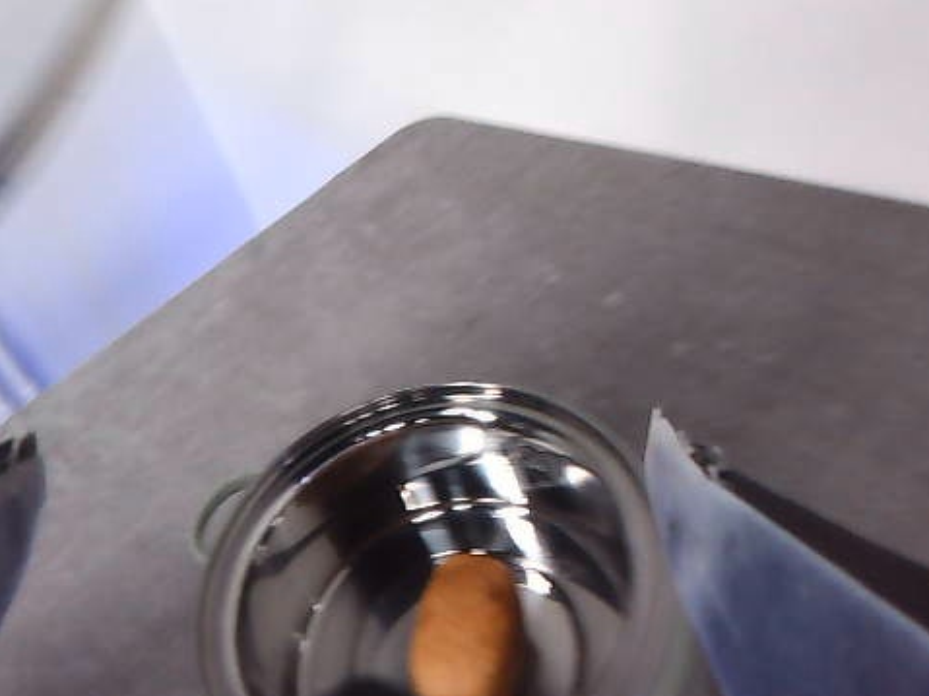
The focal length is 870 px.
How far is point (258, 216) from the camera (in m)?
1.733
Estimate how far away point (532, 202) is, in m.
0.873
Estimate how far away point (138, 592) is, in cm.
65.3
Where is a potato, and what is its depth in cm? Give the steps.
Pixel: (470, 640)
Edges: (412, 640), (524, 660)
Size in the image = √((524 - 412)² + (660 - 640)²) = 114 px
Actual size ≈ 5.6 cm
Distance from the camera = focal length × actual size / size in the image = 870 × 5.6 / 114 = 42.7 cm
